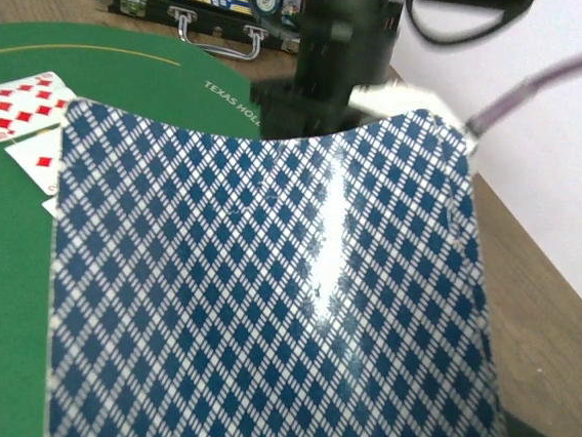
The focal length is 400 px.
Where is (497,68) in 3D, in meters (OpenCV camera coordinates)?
(0.286, -0.208, 0.543)

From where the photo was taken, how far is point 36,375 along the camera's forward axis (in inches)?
10.91

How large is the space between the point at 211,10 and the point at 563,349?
61.1 cm

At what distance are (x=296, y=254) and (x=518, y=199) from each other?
2.038 feet

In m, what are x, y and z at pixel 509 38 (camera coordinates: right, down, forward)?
(0.289, -0.238, 0.518)

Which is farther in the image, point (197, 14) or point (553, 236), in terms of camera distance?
point (553, 236)

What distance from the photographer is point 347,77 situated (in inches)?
8.84

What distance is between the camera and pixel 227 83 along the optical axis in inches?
19.31

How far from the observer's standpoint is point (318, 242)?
0.059m

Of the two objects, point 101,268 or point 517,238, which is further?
point 517,238

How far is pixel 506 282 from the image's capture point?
51.0 centimetres

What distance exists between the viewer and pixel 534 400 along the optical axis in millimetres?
432

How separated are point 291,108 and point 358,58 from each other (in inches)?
1.80

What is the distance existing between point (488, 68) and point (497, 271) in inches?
11.13

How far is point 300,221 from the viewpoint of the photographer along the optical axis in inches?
2.37

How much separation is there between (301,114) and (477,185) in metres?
0.463

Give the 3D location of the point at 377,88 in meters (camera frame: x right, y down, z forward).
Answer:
(0.051, -0.077, 0.235)

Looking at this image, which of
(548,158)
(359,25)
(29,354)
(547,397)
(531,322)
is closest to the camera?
(359,25)

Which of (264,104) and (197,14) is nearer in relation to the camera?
(264,104)

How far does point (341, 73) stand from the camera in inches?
8.79

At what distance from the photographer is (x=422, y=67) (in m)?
0.632

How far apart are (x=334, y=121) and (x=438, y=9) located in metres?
0.486

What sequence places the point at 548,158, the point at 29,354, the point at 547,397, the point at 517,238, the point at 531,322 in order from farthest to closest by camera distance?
the point at 517,238 → the point at 548,158 → the point at 531,322 → the point at 547,397 → the point at 29,354
